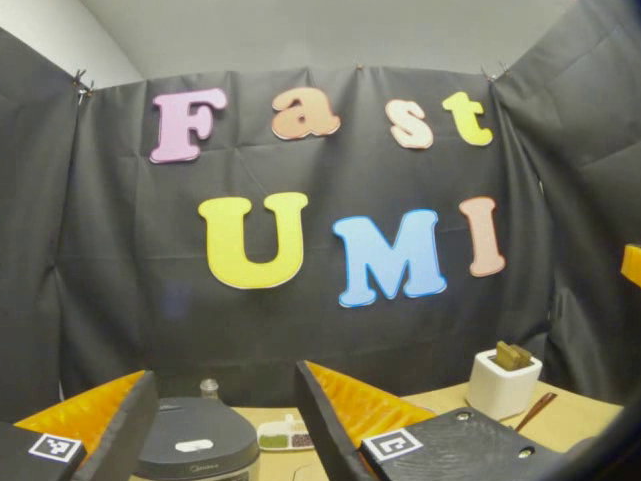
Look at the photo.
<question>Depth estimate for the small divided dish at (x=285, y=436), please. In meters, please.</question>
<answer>0.629 meters.</answer>
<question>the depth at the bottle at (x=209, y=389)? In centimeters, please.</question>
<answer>78.1 centimeters.</answer>
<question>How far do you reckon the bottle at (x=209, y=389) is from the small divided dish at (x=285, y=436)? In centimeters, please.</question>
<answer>28.6 centimeters.</answer>
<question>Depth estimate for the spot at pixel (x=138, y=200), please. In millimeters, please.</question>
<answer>1010 millimeters.</answer>
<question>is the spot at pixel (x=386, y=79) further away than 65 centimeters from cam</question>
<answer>Yes.</answer>
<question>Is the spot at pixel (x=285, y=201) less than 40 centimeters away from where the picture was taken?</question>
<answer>No.</answer>
